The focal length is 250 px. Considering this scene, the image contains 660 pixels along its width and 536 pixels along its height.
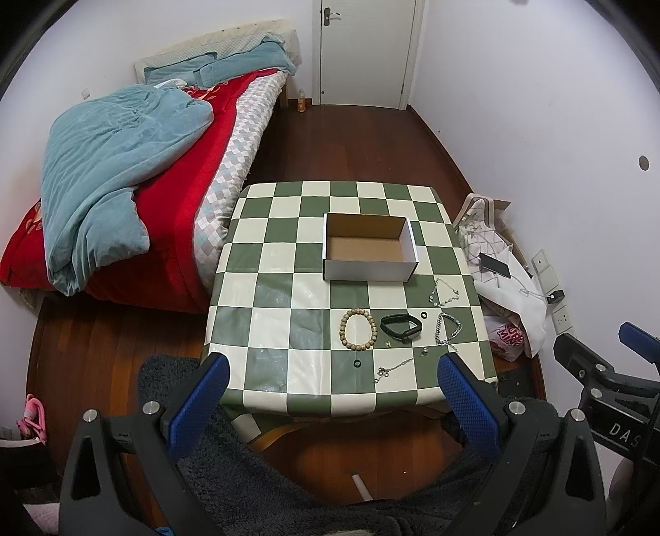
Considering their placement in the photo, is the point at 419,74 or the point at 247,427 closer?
the point at 247,427

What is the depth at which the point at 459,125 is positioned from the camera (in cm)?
127.7

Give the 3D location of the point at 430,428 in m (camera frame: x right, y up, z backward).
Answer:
(0.344, -0.518, -0.727)

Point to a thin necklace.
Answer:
(394, 367)

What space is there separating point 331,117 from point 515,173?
62.60 inches

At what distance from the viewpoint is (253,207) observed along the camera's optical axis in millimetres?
617

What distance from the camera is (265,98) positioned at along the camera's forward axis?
3.530 ft

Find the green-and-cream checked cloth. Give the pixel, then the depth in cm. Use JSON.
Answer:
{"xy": [268, 297], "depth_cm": 48.6}

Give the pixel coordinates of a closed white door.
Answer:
(363, 54)

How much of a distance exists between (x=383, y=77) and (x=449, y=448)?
8.866ft

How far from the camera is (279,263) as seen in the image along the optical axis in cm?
52.8

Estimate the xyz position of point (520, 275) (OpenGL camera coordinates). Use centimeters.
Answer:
(76.2, 1.9, -81.5)

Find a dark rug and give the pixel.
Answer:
(173, 371)

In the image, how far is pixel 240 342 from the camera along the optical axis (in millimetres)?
435

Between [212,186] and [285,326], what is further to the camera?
[212,186]

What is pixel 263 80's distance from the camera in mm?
1213

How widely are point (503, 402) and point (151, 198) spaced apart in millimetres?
800

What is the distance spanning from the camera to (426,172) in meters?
1.477

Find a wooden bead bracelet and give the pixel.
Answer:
(358,330)

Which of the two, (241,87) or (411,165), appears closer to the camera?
(241,87)

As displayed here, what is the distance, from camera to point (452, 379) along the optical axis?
9.4cm

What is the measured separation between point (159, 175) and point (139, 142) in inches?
6.98

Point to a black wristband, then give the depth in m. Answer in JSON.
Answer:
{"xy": [401, 328], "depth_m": 0.462}
